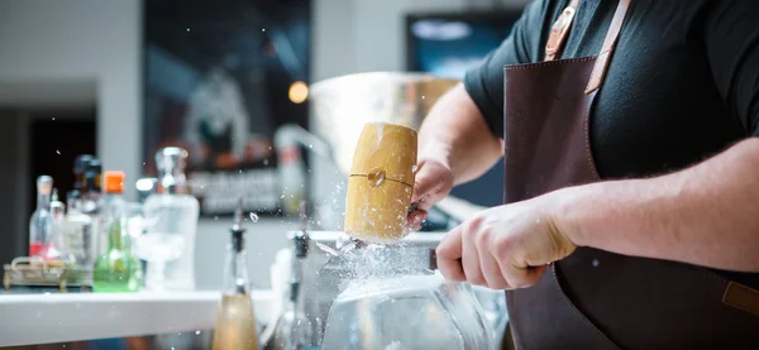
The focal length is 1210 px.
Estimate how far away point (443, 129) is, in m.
1.91
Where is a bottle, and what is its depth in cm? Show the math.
Pixel: (171, 225)
Endpoints: (170, 288), (172, 147)
Size in pixels = √((172 - 170)² + (288 - 147)²) = 141 px
Real size ≈ 27.9 cm
Depth = focal length × real size / size in pixels = 1210 × 27.9 / 141 = 239.4 cm
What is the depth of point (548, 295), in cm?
166.9
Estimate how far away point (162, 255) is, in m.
2.35
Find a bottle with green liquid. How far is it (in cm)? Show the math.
Pixel: (118, 243)
Endpoints: (113, 172), (118, 291)
Size in pixels = √((118 - 113)² + (291 - 172)²) = 119 px
Real size ≈ 22.2 cm
Depth = focal length × real size / size in pixels = 1210 × 22.2 / 119 = 225.7 cm
